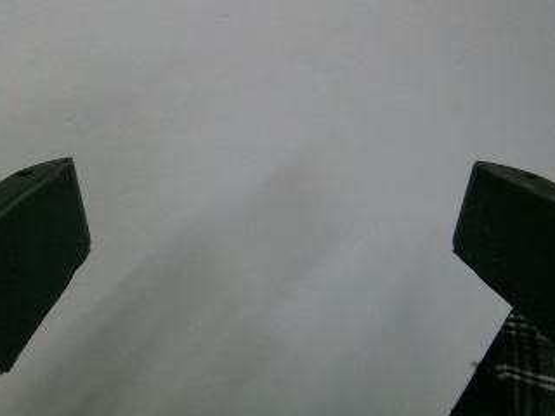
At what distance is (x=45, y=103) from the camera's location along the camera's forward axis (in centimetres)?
14.2

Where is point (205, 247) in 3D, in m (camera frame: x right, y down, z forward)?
(-0.027, 0.015, 0.139)

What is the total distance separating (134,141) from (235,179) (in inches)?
1.70

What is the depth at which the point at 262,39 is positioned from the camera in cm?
18.3

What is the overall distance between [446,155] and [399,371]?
0.339 feet

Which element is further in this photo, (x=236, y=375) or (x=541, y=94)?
(x=541, y=94)

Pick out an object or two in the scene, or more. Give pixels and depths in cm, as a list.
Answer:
- plaid sleeve (548, 368): 20.4 cm

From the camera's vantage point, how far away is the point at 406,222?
16.6 centimetres

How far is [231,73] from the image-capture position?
0.560 feet

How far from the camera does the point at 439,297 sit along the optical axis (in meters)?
0.157

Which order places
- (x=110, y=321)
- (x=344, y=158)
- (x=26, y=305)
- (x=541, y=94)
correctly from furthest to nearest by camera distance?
(x=541, y=94) > (x=344, y=158) > (x=110, y=321) > (x=26, y=305)

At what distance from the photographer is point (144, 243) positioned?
0.436ft

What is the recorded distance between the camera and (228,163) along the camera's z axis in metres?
0.154

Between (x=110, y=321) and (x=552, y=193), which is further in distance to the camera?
(x=110, y=321)

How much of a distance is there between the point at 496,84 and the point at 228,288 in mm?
185

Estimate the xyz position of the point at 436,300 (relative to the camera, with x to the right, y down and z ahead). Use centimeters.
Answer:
(6.3, 3.7, 15.6)

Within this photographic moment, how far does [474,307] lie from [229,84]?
14.1 cm

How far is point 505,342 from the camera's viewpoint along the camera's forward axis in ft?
0.710
